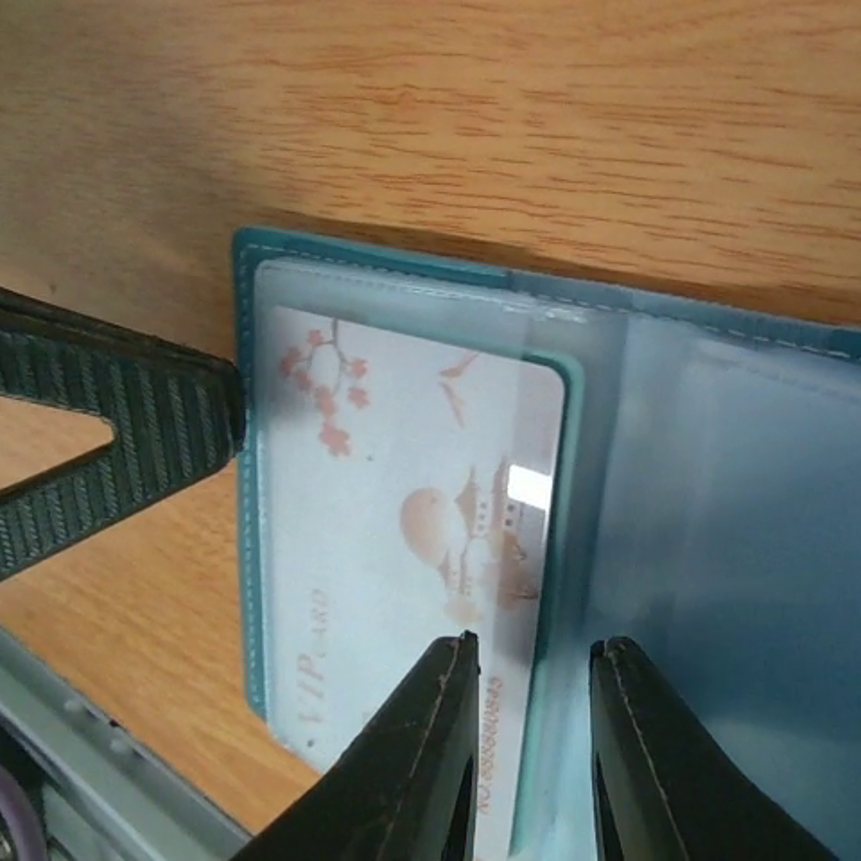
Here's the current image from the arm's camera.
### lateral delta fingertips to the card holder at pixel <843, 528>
That's 0.033 m to the right.

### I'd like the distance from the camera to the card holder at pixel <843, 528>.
0.074 m, roughly.

